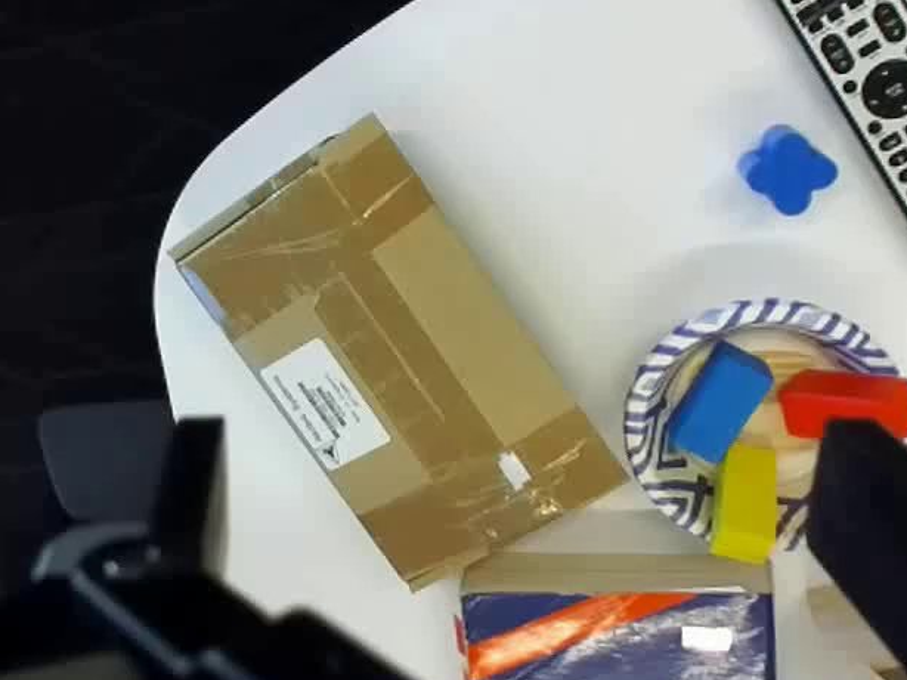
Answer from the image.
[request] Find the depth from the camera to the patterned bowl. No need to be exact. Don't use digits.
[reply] sixty-one centimetres
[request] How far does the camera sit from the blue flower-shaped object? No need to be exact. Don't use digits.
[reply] fifty-six centimetres
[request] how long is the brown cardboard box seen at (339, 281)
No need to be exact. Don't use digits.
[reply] twenty-six centimetres
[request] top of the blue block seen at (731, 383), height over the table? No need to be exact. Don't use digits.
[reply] five centimetres
